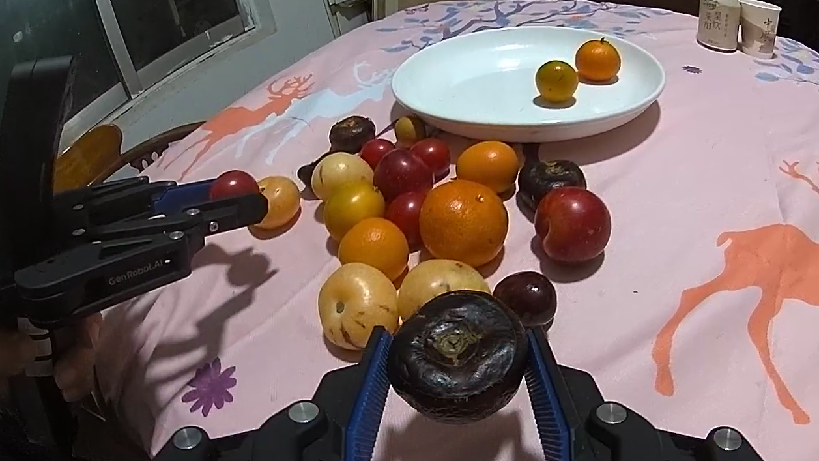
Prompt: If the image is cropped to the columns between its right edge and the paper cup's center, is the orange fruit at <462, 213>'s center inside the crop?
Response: no

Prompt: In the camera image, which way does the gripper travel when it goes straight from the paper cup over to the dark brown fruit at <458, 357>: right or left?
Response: left

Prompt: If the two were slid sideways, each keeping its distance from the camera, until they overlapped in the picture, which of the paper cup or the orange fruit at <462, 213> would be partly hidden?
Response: the paper cup

